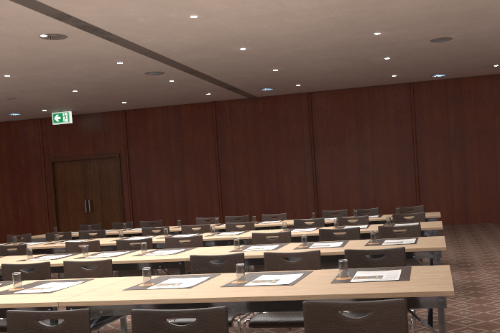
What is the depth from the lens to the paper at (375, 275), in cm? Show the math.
Edges: (353, 276), (400, 275)
Physical size parallel to the image plane ≈ 28.9 cm
Size in pixels = √((400 − 353)² + (276 − 275)²) = 47 px
Focal length ≈ 640 px
Depth = focal length × physical size / size in pixels = 640 × 28.9 / 47 = 393.5 cm
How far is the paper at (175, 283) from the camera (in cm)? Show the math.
Edges: (147, 289), (211, 277)
Physical size parallel to the image plane ≈ 43.0 cm
Size in pixels = √((211 − 147)² + (289 − 277)²) = 65 px
Depth = focal length × physical size / size in pixels = 640 × 43.0 / 65 = 423.4 cm
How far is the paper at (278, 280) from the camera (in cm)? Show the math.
Edges: (245, 284), (304, 273)
Physical size parallel to the image plane ≈ 37.8 cm
Size in pixels = √((304 − 245)² + (284 − 273)²) = 60 px
Depth = focal length × physical size / size in pixels = 640 × 37.8 / 60 = 403.2 cm
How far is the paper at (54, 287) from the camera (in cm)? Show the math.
Edges: (15, 292), (85, 281)
Physical size parallel to the image plane ≈ 48.7 cm
Size in pixels = √((85 − 15)² + (292 − 281)²) = 71 px
Depth = focal length × physical size / size in pixels = 640 × 48.7 / 71 = 439.0 cm
